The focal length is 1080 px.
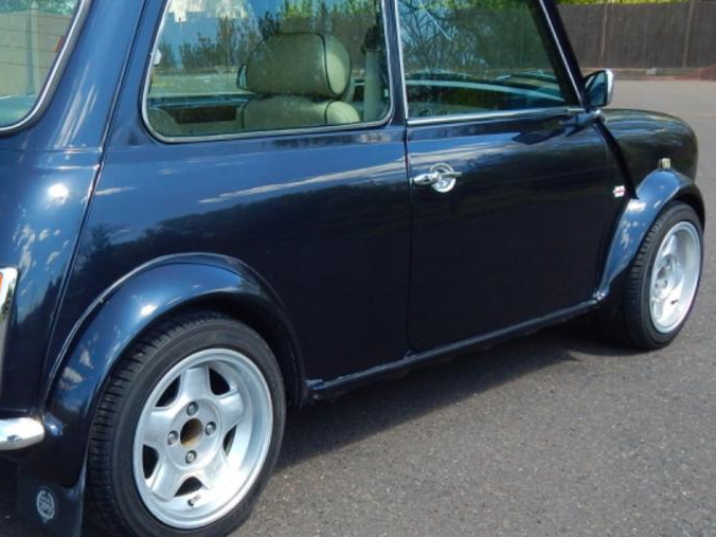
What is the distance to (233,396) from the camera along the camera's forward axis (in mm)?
3255

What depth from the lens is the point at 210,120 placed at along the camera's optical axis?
10.6ft

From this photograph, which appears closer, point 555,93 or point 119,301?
point 119,301

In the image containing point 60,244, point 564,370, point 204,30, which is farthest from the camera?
point 564,370

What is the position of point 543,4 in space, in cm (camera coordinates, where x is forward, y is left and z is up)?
(461, -74, 106)

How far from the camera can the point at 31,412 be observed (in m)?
2.76

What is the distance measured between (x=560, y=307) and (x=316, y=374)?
1.47 m

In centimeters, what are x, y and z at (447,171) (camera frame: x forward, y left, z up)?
(385, -30, 33)

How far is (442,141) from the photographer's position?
3884 mm

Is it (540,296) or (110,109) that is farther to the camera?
(540,296)

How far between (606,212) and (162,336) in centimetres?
242

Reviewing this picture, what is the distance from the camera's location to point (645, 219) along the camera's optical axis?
193 inches

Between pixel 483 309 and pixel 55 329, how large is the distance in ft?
6.17

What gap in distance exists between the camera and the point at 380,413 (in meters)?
4.33

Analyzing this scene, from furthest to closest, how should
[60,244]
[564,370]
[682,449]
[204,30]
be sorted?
[564,370], [682,449], [204,30], [60,244]

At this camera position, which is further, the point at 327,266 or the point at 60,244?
the point at 327,266

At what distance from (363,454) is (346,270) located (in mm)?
774

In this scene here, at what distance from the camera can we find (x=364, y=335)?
12.0 feet

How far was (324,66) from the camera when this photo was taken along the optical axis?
362 cm

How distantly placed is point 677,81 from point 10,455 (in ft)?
96.3

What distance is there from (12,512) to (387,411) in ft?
5.35

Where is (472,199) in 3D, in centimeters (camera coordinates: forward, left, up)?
(396, -40, 24)

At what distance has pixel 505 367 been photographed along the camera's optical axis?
16.2 ft
